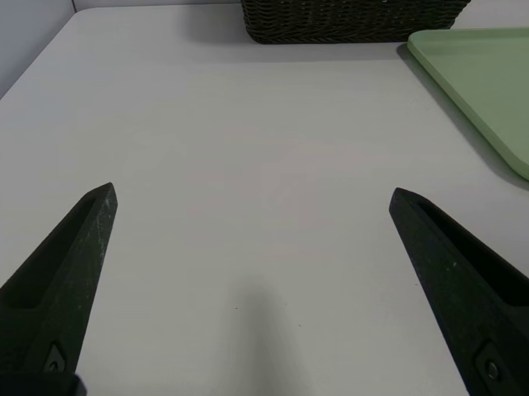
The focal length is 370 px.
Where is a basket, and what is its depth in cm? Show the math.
Location: (284, 19)
Opposite edges: (245, 20), (453, 20)
Size in pixels = 453 − 245 = 208 px
Actual size ≈ 23.5 cm
Depth = focal length × actual size ÷ size in pixels = 370 × 23.5 ÷ 208 = 41.8 cm
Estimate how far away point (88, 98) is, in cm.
35.7
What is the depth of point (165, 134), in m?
0.309
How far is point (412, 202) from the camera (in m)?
0.113
